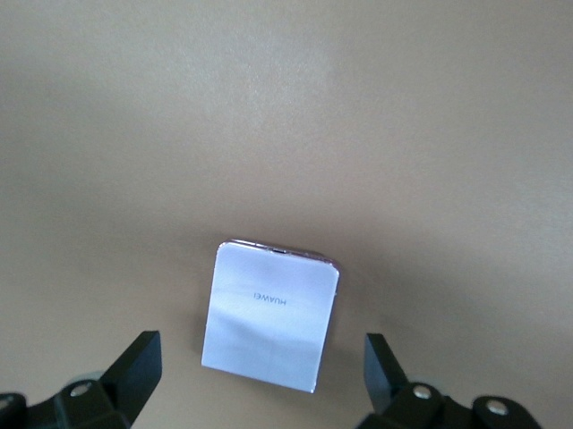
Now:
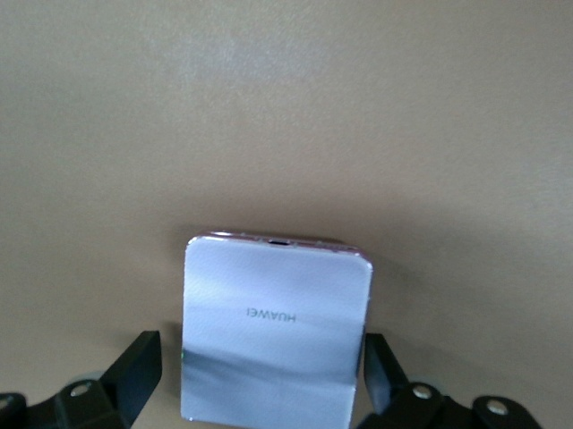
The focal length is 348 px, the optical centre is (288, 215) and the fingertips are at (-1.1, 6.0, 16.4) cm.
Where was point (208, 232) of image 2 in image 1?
[231, 240]
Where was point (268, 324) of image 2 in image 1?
[267, 305]
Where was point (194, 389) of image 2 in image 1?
[213, 346]
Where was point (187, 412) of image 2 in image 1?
[206, 362]
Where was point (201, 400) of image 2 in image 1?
[216, 354]
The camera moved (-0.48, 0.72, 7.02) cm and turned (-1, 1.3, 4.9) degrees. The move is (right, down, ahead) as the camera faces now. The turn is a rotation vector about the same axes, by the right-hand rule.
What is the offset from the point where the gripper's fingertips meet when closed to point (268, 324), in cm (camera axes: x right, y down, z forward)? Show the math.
In image 1: (267, 305)
Lens distortion: small
Corrected for the turn = (267, 305) rotated by (1, -1.3, -4.9) degrees = (267, 300)
Parallax in y = 300 − 324 = -24 px
Pixels from centre = 300 − 215 = 85 px
Depth = (focal length × move down − pixels from centre × move ahead) / parallax = (348 × 0.72 − 85 × 7.02) / (-24) = (250.56 − 596.7) / (-24) = -346.14 / (-24) = 14.4 cm
Right of the camera = (x − centre x) × depth / focal length = (268 − 288) × 14.4 / 348 = -0.8 cm
Down from the camera = (y − centre y) × depth / focal length = (324 − 215) × 14.4 / 348 = 4.5 cm
From the fingertips = (right, down, depth) − fingertips = (-0.8, 4.5, 14.4) − (-1.1, 6.0, 16.4) = (0.3, -1.5, -2.0) cm
Between the fingers? maybe
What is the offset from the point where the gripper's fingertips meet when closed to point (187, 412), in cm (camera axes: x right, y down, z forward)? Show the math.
In image 1: (206, 362)
Lens distortion: small
Corrected for the turn = (206, 362) rotated by (1, -1.3, -4.9) degrees = (211, 362)
Parallax in y = 362 − 412 = -50 px
Pixels from centre = 362 − 215 = 147 px
Depth = (focal length × move down − pixels from centre × move ahead) / parallax = (348 × 0.72 − 147 × 7.02) / (-50) = (250.56 − 1031.94) / (-50) = -781.38 / (-50) = 15.6 cm
Right of the camera = (x − centre x) × depth / focal length = (187 − 288) × 15.6 / 348 = -4.5 cm
Down from the camera = (y − centre y) × depth / focal length = (412 − 215) × 15.6 / 348 = 8.8 cm
From the fingertips = (right, down, depth) − fingertips = (-4.5, 8.8, 15.6) − (-1.1, 6.0, 16.4) = (-3.4, 2.8, -0.8) cm
Between the fingers? no
